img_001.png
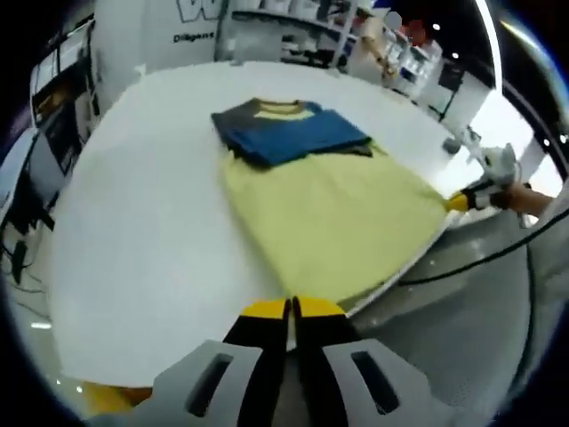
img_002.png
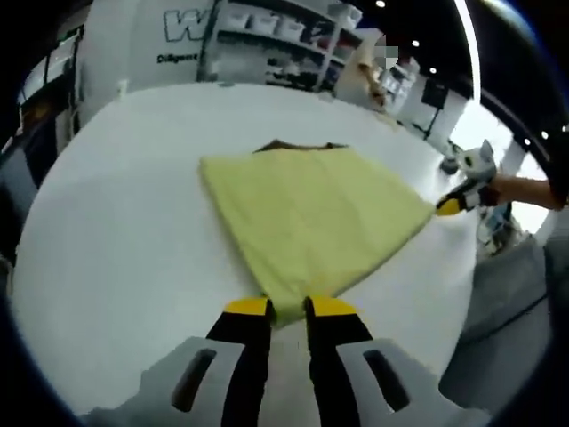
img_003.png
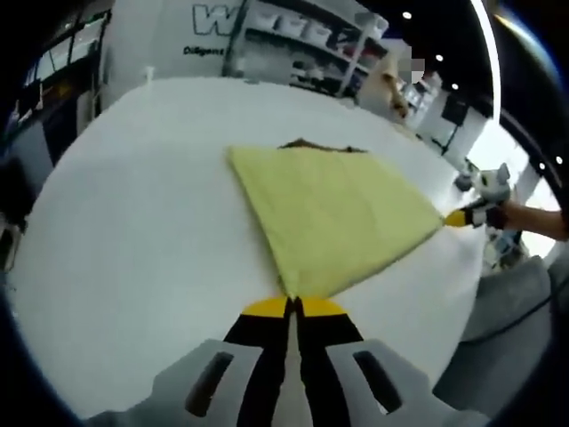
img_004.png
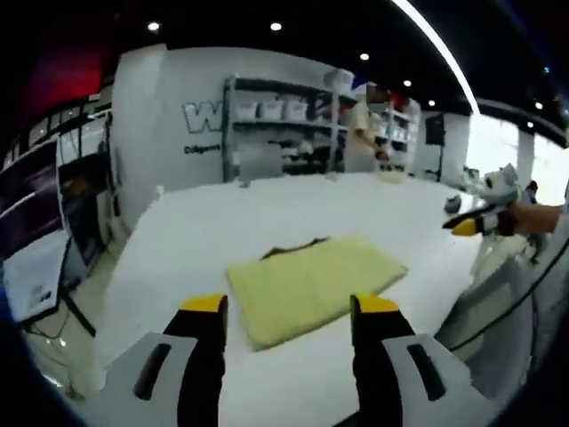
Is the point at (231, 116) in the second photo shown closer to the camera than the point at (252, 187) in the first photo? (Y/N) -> N
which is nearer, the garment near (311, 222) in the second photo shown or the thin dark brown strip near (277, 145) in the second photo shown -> garment
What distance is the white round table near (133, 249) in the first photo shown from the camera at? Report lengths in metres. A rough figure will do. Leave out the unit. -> 0.16
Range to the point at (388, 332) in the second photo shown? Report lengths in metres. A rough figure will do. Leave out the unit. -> 0.13
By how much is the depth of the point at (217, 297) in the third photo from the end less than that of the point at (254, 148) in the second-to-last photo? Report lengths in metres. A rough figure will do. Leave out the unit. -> 0.14
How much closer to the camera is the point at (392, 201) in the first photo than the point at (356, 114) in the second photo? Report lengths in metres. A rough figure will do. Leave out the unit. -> 0.62
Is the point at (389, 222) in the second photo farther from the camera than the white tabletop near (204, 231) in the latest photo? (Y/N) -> N
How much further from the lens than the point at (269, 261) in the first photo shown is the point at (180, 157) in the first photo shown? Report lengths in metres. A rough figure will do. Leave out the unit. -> 0.06
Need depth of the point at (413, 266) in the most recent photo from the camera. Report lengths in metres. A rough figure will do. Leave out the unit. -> 0.40
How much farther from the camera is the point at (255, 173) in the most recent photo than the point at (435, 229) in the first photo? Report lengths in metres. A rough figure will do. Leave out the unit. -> 1.72
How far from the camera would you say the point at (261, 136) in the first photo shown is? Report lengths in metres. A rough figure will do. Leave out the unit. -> 0.31
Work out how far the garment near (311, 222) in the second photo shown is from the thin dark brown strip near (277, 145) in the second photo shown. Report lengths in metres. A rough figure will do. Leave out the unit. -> 0.16
